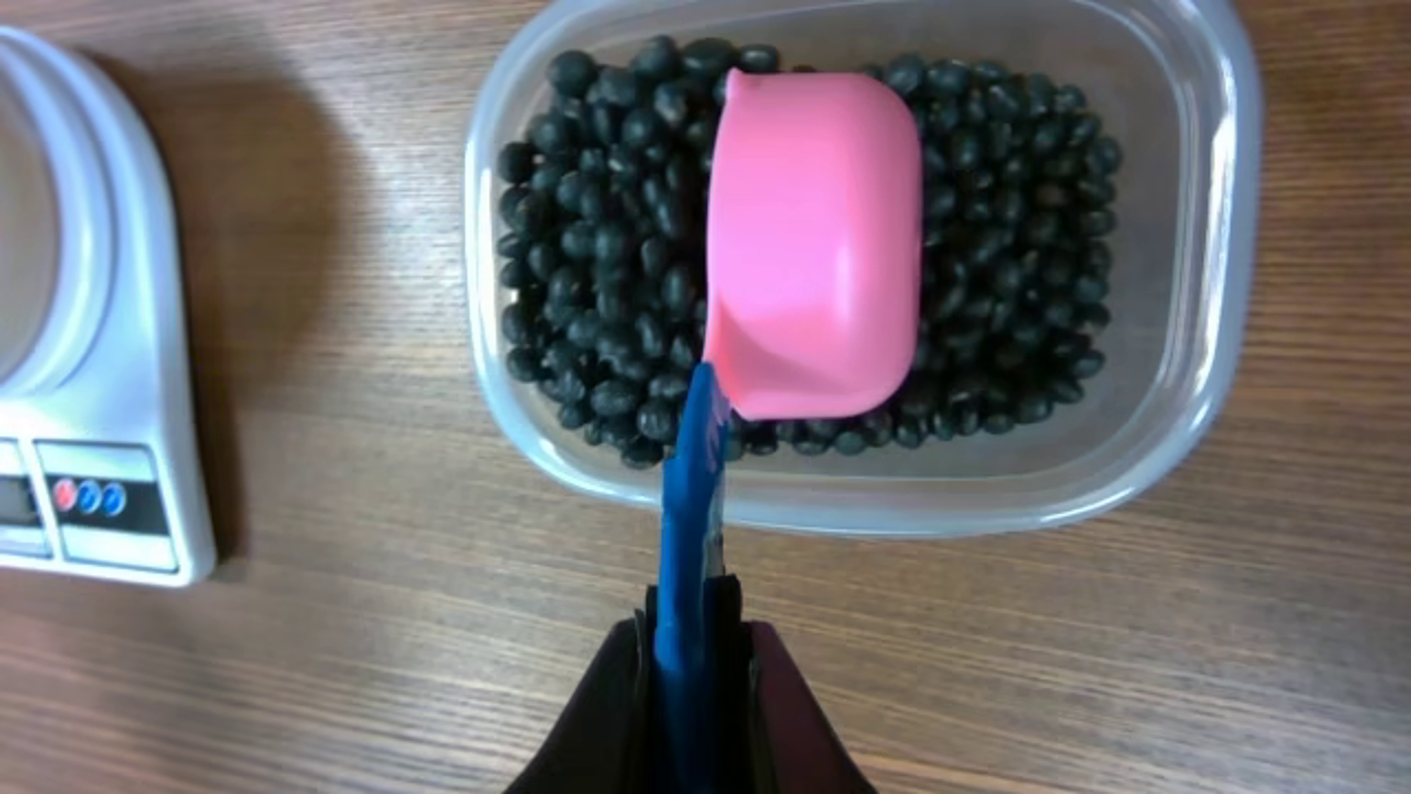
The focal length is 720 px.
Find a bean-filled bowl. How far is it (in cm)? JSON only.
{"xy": [1021, 448], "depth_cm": 16.9}
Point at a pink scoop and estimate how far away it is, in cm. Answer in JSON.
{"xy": [816, 177], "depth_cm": 12.4}
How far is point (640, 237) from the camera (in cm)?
15.8
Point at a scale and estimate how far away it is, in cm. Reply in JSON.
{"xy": [104, 514], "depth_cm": 29.1}
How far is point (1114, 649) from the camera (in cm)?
20.9
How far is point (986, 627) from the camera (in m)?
0.219
